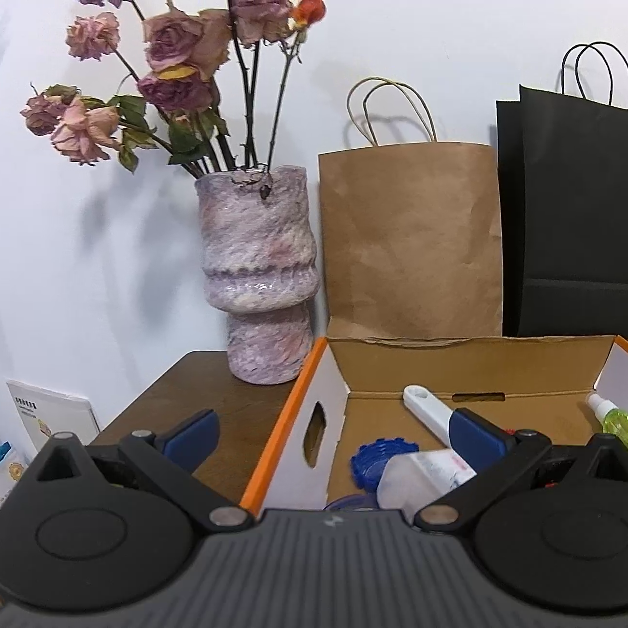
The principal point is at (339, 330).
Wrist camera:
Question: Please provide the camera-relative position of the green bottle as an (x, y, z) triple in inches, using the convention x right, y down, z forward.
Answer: 10.1, 3.6, 9.7

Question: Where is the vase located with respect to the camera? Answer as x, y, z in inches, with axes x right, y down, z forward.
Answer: -2.9, -2.0, 14.1

